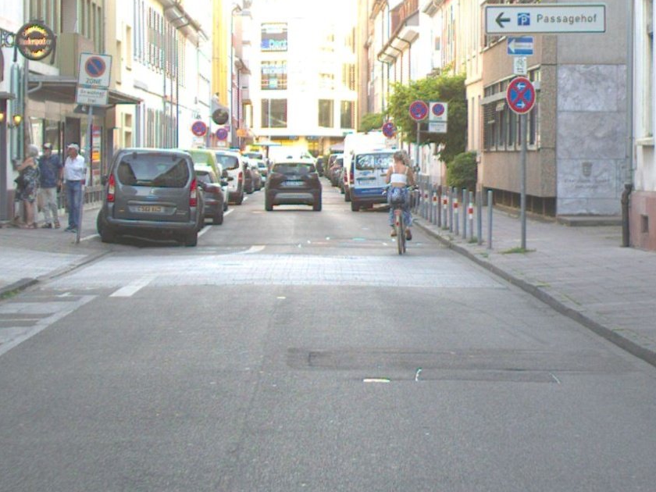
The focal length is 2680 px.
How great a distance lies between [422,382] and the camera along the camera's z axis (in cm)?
1922

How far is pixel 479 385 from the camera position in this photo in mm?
18954

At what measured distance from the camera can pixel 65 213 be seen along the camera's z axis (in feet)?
180

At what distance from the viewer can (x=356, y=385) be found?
61.8 feet

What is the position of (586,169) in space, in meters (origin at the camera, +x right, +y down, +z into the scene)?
(5.98, -1.76, 61.91)

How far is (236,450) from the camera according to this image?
567 inches

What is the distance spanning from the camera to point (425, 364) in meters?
20.9

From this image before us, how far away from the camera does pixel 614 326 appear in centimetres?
2547

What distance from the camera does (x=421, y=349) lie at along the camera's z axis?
22245 millimetres

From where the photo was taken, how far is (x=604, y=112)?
61.8 metres
